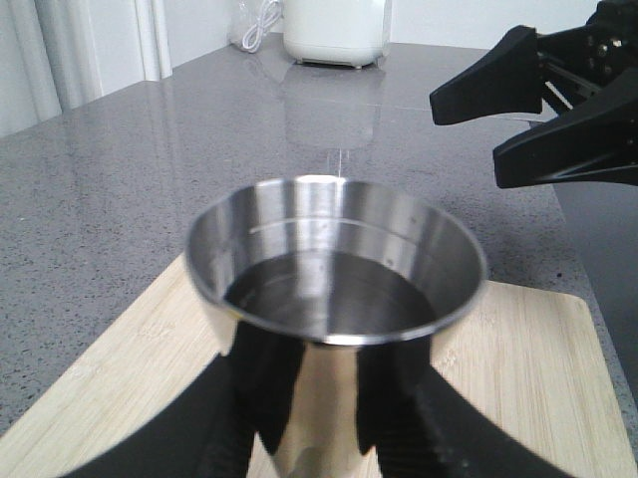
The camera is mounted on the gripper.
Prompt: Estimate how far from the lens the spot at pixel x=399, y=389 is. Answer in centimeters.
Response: 7.5 cm

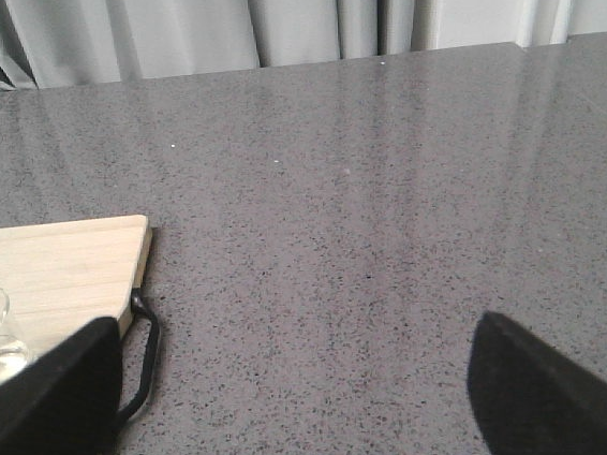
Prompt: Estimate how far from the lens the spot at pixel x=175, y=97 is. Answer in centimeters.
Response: 65.0 cm

